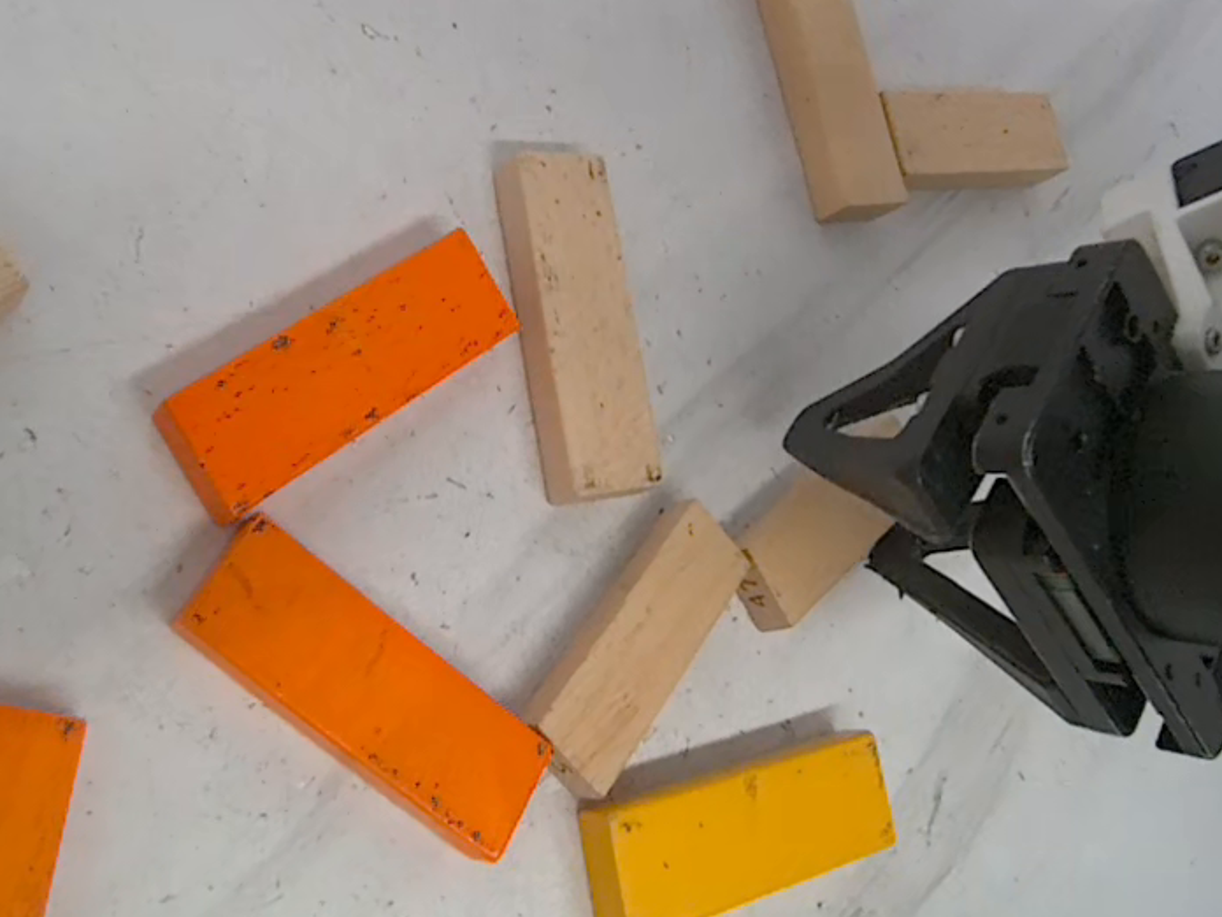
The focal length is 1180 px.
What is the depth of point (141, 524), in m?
0.262
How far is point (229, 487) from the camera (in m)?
0.259
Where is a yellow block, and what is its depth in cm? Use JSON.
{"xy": [711, 844], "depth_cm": 29.7}
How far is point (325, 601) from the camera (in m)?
0.264
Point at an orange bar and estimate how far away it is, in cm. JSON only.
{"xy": [302, 397], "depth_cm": 27.2}
